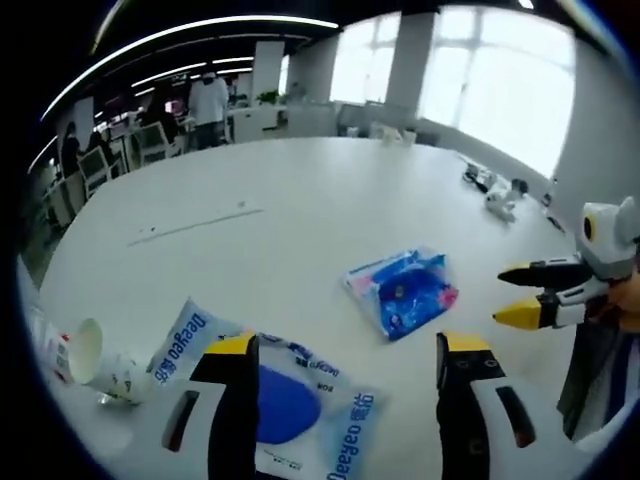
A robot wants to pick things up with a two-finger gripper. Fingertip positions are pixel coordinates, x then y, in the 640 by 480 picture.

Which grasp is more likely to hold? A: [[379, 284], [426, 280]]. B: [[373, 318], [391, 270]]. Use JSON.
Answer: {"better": "B", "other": "too_narrow"}

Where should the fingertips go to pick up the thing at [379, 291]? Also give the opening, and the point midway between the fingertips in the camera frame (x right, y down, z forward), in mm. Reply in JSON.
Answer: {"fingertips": [[386, 265], [423, 300]], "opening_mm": 69, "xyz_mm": [80, 45, 260]}

